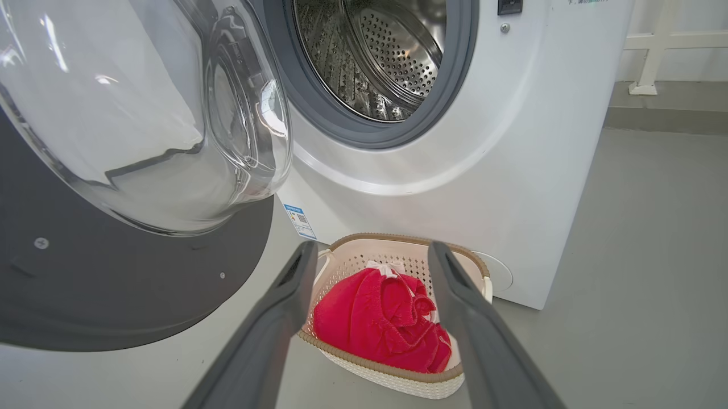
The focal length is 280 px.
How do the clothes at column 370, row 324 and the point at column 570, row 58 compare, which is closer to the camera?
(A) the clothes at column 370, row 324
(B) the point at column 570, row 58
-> (B)
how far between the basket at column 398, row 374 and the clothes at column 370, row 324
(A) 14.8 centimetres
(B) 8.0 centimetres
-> (B)
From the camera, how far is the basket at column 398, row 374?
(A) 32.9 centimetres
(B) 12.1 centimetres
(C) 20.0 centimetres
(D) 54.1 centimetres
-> (A)
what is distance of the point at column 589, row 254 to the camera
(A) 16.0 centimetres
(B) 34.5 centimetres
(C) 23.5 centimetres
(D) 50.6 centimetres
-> (D)
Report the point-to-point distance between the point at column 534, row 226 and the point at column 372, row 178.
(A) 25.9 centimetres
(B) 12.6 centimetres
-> (A)
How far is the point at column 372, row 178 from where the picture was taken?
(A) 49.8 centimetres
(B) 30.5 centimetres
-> (A)
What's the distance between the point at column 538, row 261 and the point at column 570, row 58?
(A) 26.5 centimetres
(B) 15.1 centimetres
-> (A)
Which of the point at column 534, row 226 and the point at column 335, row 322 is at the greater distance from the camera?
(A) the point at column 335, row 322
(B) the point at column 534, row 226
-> (A)
